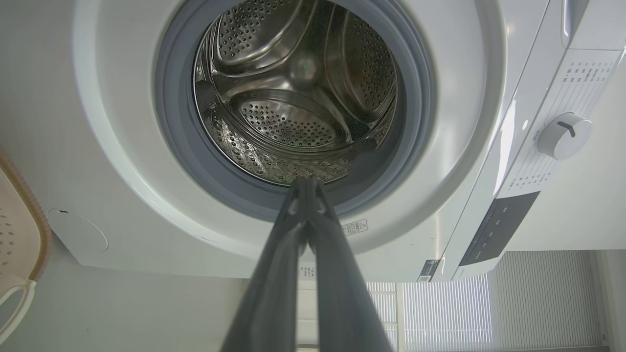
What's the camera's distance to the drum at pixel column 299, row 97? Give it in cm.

About 69.0 cm

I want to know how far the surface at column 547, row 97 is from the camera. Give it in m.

About 0.265 m

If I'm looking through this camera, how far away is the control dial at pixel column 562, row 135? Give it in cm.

About 27.1 cm

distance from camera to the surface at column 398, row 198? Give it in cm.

About 36.7 cm

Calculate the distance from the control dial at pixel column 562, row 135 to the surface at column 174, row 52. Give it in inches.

About 18.2 in

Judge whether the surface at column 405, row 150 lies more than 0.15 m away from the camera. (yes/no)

Yes

